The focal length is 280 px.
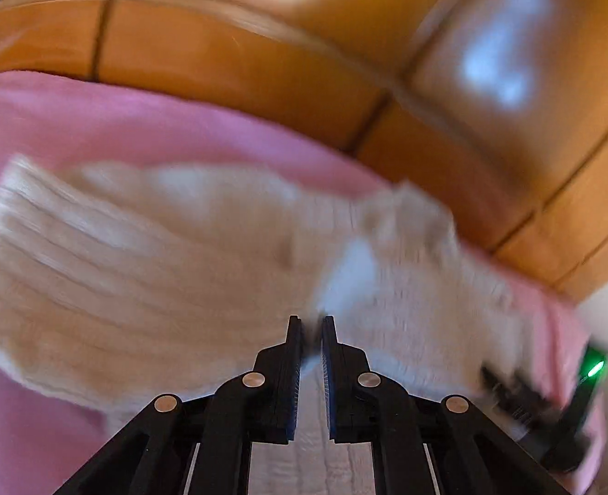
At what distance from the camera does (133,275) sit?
6.21 inches

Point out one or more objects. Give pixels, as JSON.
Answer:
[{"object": "pink bed", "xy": [83, 123]}]

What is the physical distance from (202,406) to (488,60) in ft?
1.349

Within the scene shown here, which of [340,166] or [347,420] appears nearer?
[347,420]

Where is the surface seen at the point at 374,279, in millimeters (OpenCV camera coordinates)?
(60, 27, 232)

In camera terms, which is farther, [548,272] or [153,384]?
[548,272]

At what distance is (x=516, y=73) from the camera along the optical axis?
23.4cm

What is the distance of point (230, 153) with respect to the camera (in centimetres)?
26.9

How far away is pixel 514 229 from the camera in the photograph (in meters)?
0.428

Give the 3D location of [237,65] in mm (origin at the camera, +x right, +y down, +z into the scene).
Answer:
(-78, -210, 271)

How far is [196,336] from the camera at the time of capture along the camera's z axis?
6.20 inches

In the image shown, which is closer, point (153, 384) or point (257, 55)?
point (153, 384)

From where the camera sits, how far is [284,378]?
0.080 meters

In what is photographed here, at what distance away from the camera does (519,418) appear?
7.48 inches

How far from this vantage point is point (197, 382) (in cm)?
14.0

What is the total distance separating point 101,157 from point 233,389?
0.770 ft

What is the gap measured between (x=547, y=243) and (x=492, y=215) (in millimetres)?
209

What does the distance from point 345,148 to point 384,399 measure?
1.098ft
